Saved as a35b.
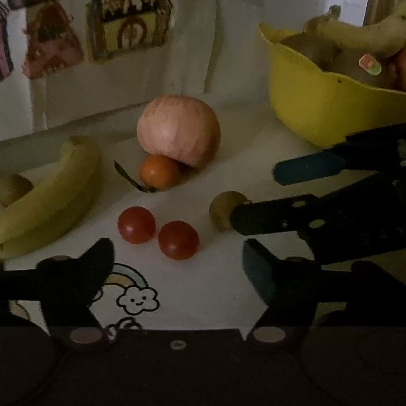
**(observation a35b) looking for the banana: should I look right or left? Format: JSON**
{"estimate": "left"}

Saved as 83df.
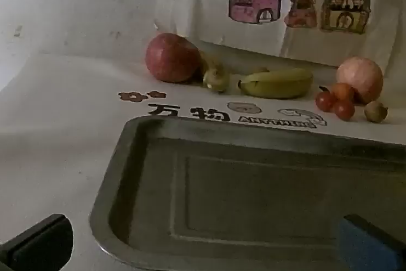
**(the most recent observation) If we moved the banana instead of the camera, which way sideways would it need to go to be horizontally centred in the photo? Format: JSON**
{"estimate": "left"}

